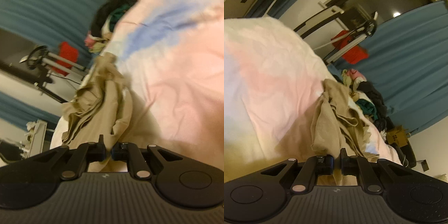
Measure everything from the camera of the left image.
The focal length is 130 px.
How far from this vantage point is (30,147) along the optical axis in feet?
4.007

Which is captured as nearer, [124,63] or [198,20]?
[198,20]

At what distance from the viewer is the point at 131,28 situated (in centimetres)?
37.5

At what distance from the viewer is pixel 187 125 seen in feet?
0.483

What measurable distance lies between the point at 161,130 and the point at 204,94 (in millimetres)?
81

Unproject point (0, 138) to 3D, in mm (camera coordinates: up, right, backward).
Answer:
(-378, -1538, -1263)

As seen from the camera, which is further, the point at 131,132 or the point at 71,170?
the point at 131,132

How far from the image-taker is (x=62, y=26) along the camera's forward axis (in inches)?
43.37

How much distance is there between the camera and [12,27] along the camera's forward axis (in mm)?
884

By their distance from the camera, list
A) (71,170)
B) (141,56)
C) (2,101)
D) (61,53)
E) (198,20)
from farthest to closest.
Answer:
1. (2,101)
2. (61,53)
3. (141,56)
4. (198,20)
5. (71,170)

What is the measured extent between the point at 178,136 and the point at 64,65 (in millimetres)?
1152

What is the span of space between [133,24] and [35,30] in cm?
127.6

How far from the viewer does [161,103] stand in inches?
7.67

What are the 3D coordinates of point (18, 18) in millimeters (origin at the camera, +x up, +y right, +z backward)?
(1049, -1028, -851)

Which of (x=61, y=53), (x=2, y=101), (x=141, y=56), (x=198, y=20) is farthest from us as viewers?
(x=2, y=101)

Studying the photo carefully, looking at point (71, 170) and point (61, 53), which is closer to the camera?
point (71, 170)

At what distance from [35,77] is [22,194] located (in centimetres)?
182.3

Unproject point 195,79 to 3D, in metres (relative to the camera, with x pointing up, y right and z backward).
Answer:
(0.046, 0.123, -0.157)

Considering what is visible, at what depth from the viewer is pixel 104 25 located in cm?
91.7

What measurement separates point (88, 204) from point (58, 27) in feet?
5.054

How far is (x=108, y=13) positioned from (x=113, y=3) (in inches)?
4.23

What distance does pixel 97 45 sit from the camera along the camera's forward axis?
1.073 m

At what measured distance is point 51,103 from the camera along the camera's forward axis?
1657 millimetres
